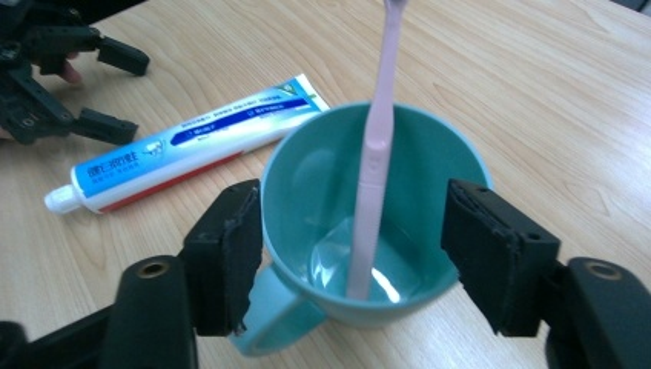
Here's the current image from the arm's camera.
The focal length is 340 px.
- Is the blue-and-white toothpaste tube more than 0.027 m in width?
- Yes
- Estimate how far from the lens the teal mug is.
- Around 0.17 m
- What is the longest dimension of the blue-and-white toothpaste tube?
- Around 0.21 m
- In this picture, how far from the camera is the toothbrush?
- Around 0.14 m
